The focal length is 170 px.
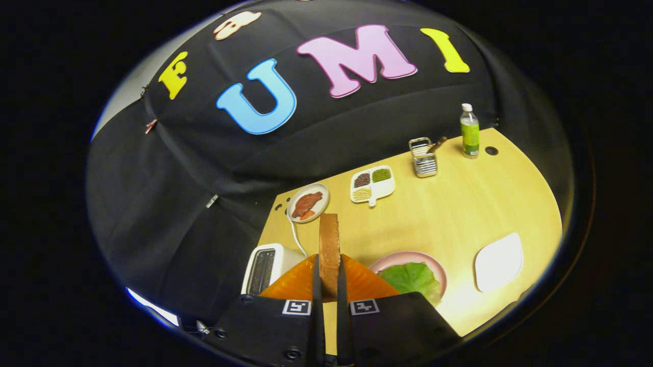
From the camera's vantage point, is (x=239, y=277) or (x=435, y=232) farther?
(x=239, y=277)

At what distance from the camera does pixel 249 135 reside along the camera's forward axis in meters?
0.641

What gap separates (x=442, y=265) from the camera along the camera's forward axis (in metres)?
0.252

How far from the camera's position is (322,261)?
115mm

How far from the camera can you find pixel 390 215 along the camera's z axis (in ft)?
1.471

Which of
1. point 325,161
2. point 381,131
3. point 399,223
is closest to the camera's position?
point 399,223

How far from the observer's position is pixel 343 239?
1.556ft

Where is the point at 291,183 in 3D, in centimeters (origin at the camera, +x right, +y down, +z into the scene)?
(-20.5, -3.7, 84.7)

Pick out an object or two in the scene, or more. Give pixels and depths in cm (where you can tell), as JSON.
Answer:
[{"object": "white tray", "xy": [499, 261]}, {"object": "green bottle", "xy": [469, 131]}, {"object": "white toaster", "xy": [265, 270], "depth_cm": 30.6}, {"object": "pink plate", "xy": [408, 257], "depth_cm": 31.4}, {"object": "wire basket", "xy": [423, 156]}, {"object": "leafy greens", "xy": [410, 279], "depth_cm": 25.6}]

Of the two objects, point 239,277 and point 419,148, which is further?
point 239,277

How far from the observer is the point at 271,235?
650 millimetres

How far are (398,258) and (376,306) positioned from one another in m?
0.310

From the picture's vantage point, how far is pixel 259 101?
0.522 metres

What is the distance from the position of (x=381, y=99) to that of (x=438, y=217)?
1.577 ft

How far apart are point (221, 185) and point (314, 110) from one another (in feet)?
2.443

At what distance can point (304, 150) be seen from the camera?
2.261 ft

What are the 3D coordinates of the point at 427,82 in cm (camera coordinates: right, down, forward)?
(35.1, -45.0, 40.4)

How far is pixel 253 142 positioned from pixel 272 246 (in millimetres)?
551
